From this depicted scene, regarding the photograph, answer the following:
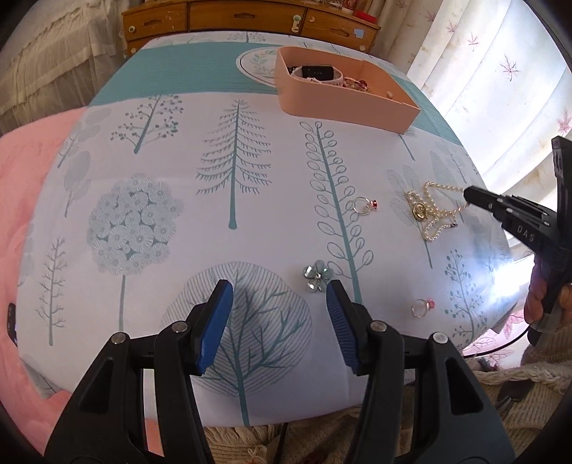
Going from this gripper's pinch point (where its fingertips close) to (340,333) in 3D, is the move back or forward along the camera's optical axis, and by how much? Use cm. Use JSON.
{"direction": "back", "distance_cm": 4.1}

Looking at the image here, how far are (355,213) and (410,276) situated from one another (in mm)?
75

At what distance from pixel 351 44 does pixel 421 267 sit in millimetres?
1052

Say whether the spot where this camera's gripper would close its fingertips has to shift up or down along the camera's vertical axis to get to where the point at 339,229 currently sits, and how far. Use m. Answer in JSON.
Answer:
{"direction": "up", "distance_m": 0.031}

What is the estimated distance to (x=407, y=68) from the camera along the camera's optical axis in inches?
23.78

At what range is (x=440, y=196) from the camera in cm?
21.6

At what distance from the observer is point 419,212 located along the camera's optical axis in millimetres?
192

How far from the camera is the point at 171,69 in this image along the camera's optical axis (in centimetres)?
24.9

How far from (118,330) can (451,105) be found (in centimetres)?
79.3

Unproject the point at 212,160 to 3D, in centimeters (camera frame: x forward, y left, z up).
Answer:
(17.9, 5.9, 5.5)

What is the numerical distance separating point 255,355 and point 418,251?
16.6 centimetres

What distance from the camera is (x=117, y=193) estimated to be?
15.1 cm

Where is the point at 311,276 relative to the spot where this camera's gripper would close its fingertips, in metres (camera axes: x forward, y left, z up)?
(0.019, -0.022, -0.002)

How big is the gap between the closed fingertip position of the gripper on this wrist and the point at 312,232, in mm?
51

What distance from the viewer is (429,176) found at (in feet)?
0.751

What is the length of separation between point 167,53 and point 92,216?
352mm

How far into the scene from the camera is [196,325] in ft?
0.252

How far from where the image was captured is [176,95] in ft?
0.712

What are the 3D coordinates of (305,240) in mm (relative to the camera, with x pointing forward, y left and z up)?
(161, -19, -12)

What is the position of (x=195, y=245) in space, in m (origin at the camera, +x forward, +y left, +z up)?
(0.146, 0.059, -0.015)

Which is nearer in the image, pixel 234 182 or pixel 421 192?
pixel 234 182

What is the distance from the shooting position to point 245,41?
1.091 ft

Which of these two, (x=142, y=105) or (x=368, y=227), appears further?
(x=142, y=105)

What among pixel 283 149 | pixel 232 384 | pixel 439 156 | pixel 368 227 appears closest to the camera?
pixel 232 384

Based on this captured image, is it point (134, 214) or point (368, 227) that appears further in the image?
point (368, 227)

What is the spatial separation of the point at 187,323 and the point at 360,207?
162mm

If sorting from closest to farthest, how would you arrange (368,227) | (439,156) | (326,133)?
(368,227)
(326,133)
(439,156)
